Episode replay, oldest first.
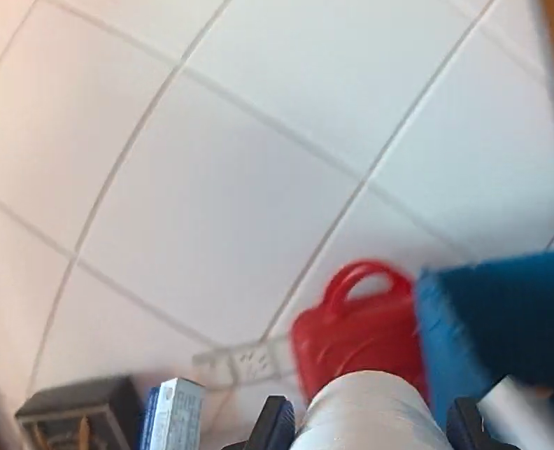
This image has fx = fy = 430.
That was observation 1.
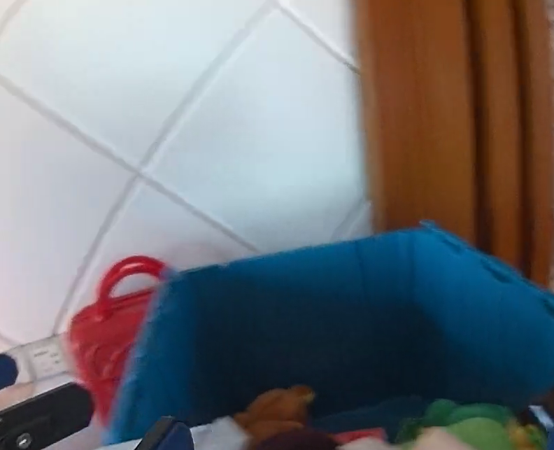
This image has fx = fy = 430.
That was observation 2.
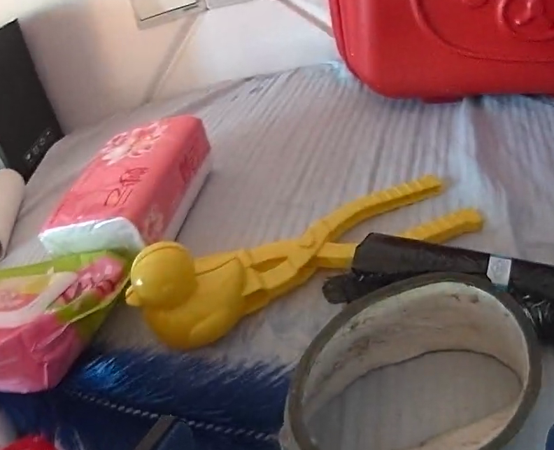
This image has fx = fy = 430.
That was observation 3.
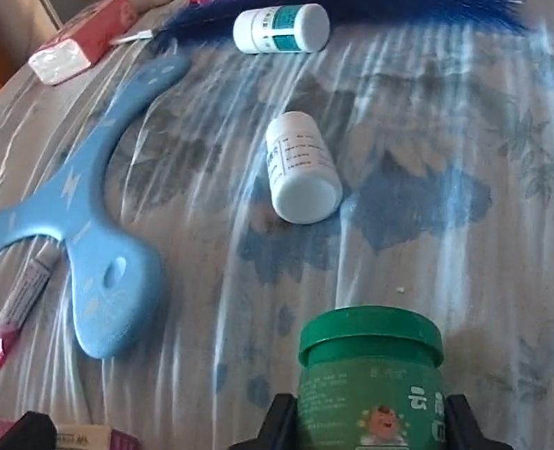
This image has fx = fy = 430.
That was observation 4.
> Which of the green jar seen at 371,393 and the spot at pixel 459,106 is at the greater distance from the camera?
The spot at pixel 459,106 is further.
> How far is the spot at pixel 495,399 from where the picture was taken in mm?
Roughly 112 mm.
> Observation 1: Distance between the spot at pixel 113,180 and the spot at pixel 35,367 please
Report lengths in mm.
Approximately 461 mm.
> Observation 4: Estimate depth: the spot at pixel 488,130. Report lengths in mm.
Estimated at 182 mm.
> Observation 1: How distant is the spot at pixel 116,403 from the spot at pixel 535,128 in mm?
About 1015 mm.
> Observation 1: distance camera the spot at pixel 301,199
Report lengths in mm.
811 mm or so.
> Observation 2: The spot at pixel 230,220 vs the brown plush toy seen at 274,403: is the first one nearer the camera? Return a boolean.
false
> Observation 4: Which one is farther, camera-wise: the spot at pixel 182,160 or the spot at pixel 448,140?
the spot at pixel 182,160
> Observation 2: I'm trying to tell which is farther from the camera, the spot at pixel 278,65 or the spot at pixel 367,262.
Looks like the spot at pixel 278,65.
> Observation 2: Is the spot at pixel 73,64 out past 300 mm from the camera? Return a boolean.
true
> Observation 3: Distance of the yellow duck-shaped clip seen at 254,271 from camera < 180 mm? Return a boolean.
false
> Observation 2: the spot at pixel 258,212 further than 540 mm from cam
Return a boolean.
true
